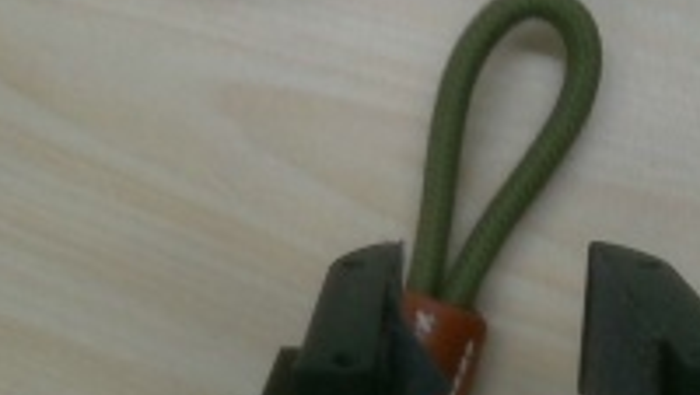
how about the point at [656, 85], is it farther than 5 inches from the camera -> Yes.
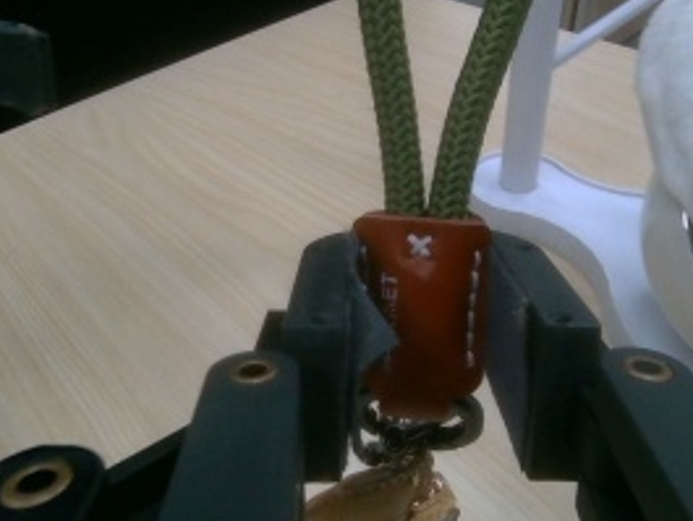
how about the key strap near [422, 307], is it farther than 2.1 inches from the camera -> Yes.
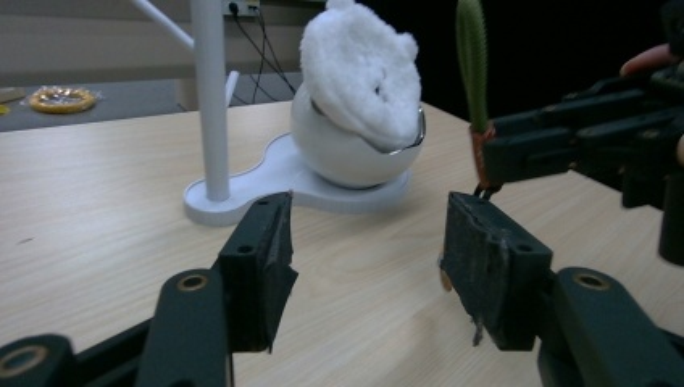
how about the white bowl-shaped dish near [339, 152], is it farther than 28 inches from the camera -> No.
